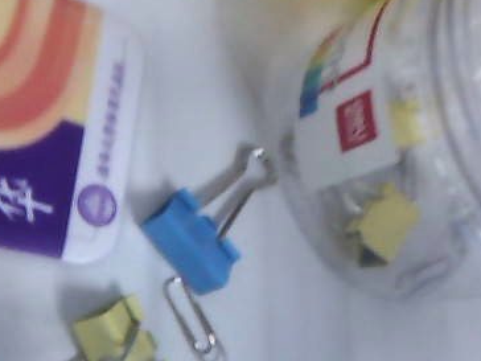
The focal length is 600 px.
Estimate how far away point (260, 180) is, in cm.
18.4
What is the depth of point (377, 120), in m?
0.154
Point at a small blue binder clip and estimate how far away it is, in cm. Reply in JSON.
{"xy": [190, 241], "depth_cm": 15.4}
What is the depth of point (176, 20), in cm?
17.8
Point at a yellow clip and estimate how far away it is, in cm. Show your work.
Position in the image: (378, 234)
Edges: (365, 214), (400, 246)
Size in pixels = √((400 − 365)² + (246 − 214)²) = 47 px
Real size ≈ 1.3 cm
Distance = focal length × real size / size in pixels = 600 × 1.3 / 47 = 16.6 cm
